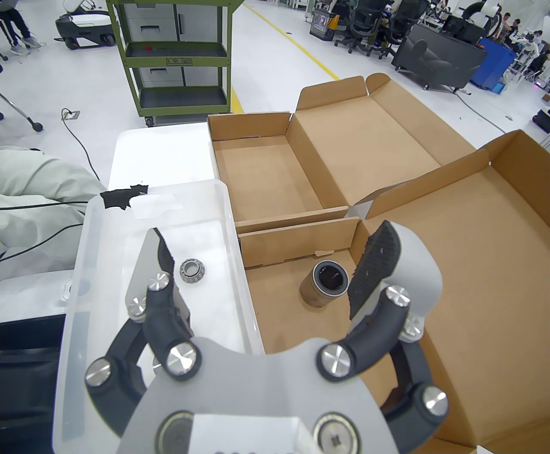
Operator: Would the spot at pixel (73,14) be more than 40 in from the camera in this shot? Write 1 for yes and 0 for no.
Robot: 1
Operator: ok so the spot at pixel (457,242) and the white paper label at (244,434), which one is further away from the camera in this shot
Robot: That's the spot at pixel (457,242).
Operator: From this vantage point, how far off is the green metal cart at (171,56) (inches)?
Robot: Looks like 47.1 in.
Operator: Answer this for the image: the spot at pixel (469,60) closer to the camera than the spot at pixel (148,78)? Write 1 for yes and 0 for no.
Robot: 0
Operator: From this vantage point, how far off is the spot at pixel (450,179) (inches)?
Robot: Estimated at 11.4 in.
